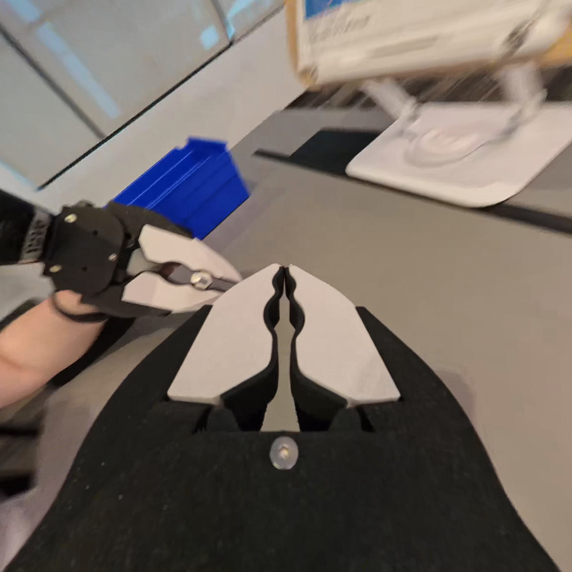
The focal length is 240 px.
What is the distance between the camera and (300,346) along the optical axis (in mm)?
77

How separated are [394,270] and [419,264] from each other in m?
0.024

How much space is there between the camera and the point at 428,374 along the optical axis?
0.069m

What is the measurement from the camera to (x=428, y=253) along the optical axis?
0.249 m

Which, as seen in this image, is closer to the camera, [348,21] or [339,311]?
[339,311]

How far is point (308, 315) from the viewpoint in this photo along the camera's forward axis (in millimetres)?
91

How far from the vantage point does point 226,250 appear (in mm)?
406

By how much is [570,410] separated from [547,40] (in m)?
0.225

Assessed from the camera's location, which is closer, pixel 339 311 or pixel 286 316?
pixel 339 311

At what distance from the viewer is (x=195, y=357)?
0.240 ft

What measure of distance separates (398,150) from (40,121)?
280.2 centimetres

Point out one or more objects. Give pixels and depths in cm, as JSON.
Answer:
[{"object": "monitor stand", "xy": [464, 155], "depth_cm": 29.2}, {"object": "blue bin", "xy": [192, 182], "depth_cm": 39.2}]

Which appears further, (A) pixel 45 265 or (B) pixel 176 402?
(A) pixel 45 265

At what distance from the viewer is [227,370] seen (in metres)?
0.069

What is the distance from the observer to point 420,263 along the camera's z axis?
0.810 feet

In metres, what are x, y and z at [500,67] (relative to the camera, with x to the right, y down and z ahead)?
(0.152, -0.155, 0.170)

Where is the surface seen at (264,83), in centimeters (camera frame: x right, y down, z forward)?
(-23.4, -219.7, 260.1)

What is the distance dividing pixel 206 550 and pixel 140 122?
2949 millimetres
